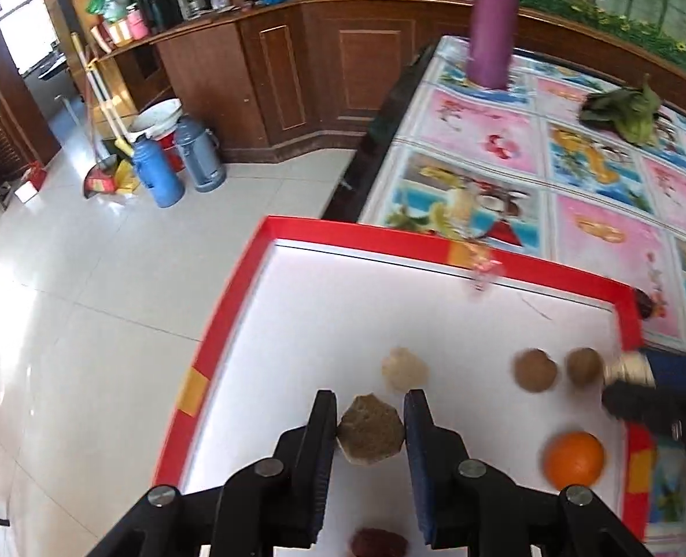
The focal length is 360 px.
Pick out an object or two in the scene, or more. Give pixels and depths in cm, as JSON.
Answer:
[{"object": "desk", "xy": [632, 221], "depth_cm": 26.3}, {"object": "red-rimmed tray", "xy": [372, 232], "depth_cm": 22.7}, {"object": "dark red date", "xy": [378, 545], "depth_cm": 13.1}]

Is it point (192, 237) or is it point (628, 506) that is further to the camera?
point (192, 237)

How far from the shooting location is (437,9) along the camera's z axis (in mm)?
940

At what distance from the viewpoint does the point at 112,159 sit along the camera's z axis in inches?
67.91

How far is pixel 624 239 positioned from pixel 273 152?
1.480 m

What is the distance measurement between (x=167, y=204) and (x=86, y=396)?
3.005 ft

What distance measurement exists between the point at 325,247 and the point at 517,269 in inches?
5.16

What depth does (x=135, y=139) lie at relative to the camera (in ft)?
4.381

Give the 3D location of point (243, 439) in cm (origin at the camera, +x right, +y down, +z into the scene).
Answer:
(-5.8, 8.9, 18.1)

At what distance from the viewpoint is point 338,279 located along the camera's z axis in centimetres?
23.6

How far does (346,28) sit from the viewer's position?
1098 millimetres

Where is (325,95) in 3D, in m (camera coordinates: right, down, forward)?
(-0.083, -0.786, 1.384)

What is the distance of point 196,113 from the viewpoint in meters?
1.403

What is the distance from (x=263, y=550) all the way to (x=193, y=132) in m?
1.546

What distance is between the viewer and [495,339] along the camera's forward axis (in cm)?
20.2

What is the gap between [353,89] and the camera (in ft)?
4.348

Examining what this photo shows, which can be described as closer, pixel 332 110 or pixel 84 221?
pixel 332 110

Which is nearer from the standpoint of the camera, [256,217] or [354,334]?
[354,334]
